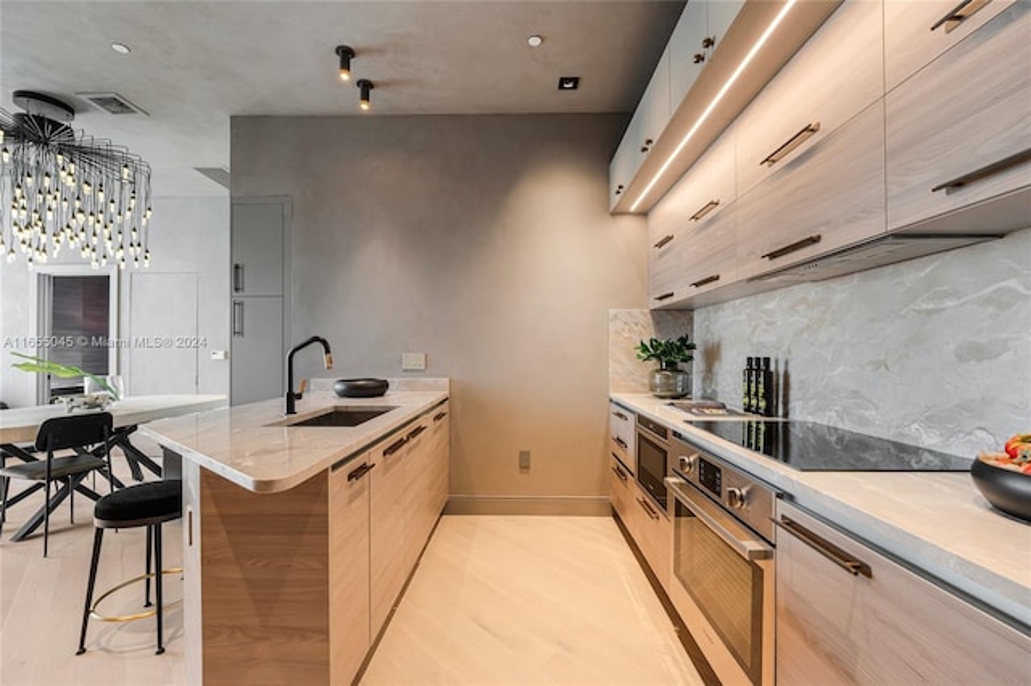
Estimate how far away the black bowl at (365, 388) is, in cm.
279.7
